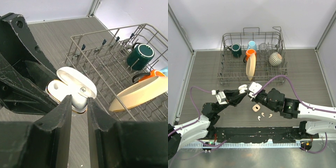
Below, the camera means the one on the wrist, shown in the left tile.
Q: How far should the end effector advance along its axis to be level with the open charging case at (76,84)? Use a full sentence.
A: Along the tool axis, the open charging case at (76,84) sits beyond the tool tip by 20mm.
